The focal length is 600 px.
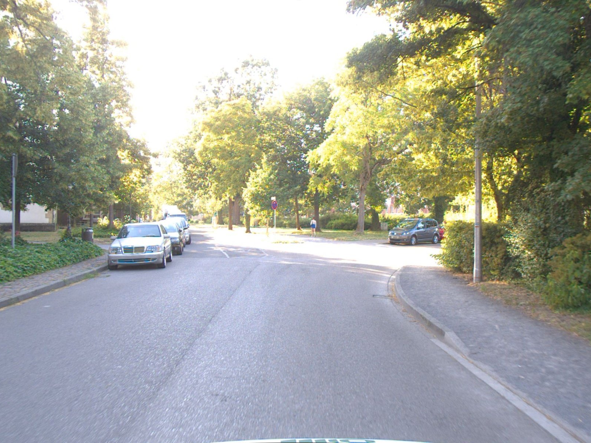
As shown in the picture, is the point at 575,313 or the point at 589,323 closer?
the point at 589,323

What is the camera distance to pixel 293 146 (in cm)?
5837

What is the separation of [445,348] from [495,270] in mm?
6434

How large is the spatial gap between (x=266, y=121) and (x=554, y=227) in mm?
49642

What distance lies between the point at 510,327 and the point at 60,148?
19.5 meters

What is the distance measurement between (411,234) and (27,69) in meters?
27.4

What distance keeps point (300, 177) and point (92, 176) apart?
38.2 m

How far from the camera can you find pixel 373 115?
1643 inches

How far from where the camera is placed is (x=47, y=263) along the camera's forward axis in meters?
16.6

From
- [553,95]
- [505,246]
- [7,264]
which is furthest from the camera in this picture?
[7,264]

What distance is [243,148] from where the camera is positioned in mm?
59541

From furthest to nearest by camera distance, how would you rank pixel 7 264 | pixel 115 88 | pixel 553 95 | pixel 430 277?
1. pixel 115 88
2. pixel 430 277
3. pixel 7 264
4. pixel 553 95

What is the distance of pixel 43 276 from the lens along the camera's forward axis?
15442 millimetres

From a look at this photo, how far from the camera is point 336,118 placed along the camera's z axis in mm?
47690

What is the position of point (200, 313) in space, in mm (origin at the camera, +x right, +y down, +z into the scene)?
(-1552, 1423, 9731)

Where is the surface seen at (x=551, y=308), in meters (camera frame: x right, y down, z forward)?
(4.05, 1.31, 9.43)

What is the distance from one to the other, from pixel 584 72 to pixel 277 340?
579 cm

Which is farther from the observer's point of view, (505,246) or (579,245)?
(505,246)

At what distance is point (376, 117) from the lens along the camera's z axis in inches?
1626

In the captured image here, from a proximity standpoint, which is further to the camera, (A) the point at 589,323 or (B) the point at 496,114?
(B) the point at 496,114

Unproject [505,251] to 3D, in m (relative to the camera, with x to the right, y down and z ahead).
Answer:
(4.66, 0.64, 13.24)

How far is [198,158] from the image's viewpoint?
62325mm

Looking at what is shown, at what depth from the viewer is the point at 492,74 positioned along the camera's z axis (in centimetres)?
818
